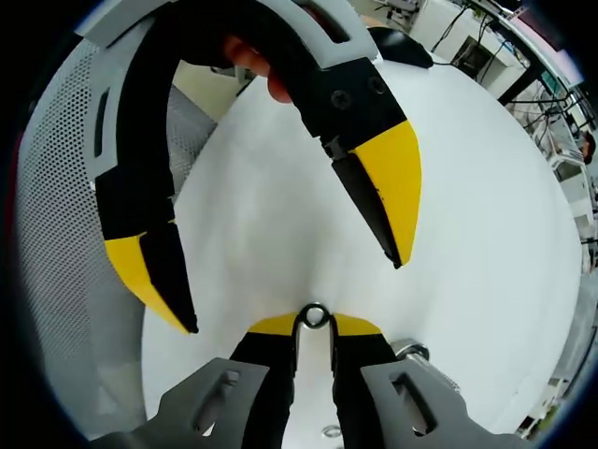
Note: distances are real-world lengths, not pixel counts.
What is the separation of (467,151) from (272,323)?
0.229m

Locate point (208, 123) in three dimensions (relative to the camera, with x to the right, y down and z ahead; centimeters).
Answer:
(-8.4, -9.2, 13.9)

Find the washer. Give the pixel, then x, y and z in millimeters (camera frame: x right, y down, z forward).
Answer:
[315, 314], at (6, 56, 121)

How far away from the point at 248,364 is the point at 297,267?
7.3 centimetres

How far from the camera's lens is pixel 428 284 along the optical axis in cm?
12.3

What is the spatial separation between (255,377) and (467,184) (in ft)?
0.681

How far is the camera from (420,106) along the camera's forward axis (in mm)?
147

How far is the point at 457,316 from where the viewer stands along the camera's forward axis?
0.119 meters

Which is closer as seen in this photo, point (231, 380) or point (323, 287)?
point (231, 380)

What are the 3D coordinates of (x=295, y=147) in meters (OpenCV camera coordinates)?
(-0.007, -0.060, 0.138)

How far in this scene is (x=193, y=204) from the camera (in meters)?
0.132

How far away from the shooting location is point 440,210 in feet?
0.430

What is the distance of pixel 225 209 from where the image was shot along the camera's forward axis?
0.131 meters

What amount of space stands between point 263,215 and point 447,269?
145 millimetres

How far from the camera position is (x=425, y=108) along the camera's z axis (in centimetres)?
14.7

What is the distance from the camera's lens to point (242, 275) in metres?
0.125

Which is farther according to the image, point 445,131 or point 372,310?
point 445,131

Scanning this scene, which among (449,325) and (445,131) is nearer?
(449,325)
